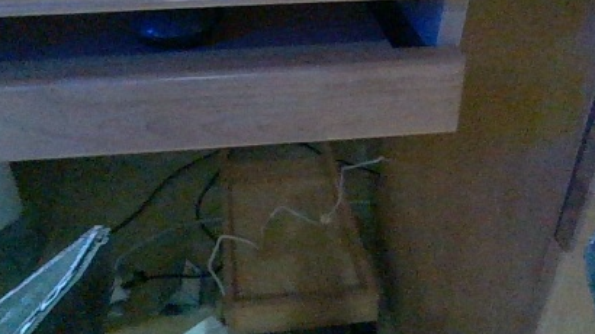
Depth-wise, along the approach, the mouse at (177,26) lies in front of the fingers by 212 mm.
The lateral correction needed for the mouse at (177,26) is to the left.
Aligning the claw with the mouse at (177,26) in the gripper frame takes 72 mm left and 40 mm down.
